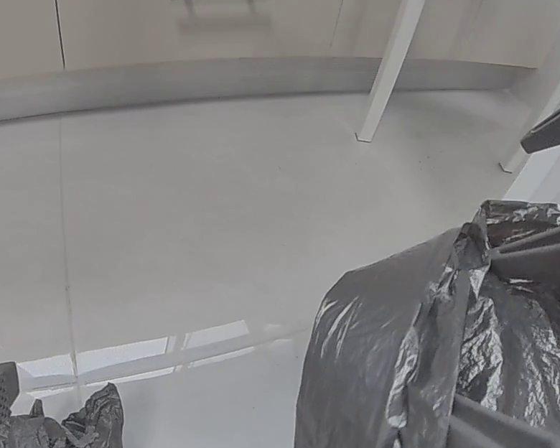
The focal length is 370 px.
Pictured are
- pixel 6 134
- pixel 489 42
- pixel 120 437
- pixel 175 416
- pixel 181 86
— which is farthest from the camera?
pixel 489 42

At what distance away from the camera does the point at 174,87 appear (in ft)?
2.005

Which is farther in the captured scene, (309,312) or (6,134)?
(6,134)

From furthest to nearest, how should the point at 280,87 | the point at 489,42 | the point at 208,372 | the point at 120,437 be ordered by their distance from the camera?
the point at 489,42 → the point at 280,87 → the point at 208,372 → the point at 120,437

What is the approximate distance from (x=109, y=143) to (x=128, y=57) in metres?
0.137

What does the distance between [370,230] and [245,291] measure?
0.699 ft

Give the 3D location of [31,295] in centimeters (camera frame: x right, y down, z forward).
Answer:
(-26.1, 8.3, 33.6)

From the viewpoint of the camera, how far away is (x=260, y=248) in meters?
0.464

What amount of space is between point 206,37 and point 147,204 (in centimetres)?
27.4

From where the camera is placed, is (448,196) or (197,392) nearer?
(197,392)

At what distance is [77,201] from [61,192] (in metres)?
0.031

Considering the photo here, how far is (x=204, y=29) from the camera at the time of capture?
1.648 ft

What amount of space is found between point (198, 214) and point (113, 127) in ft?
0.769

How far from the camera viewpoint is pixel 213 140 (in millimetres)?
585

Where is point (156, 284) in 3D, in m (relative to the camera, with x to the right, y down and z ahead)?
(-0.134, 0.069, 0.392)

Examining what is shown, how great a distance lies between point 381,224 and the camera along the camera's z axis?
546 mm

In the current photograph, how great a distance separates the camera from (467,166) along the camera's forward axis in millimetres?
717

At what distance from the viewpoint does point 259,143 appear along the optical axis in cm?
60.6

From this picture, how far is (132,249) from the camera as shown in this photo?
413 mm

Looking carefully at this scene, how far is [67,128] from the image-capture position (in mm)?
525

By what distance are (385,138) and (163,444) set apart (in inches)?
24.67

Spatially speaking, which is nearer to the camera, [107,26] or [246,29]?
[107,26]

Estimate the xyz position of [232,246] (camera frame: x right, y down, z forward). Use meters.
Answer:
(-0.058, 0.028, 0.455)
